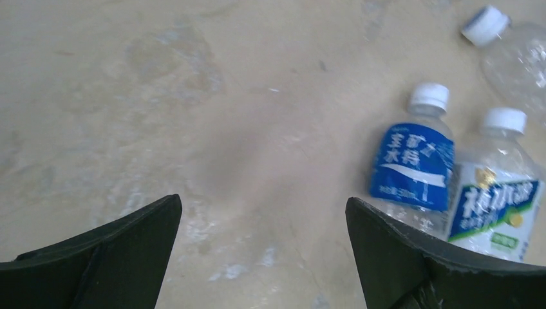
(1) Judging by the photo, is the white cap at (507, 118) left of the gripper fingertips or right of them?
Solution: right
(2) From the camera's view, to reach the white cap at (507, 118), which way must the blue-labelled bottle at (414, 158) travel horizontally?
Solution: right
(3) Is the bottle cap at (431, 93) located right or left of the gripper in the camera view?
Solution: right
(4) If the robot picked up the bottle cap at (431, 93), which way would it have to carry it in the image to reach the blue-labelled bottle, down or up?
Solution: down
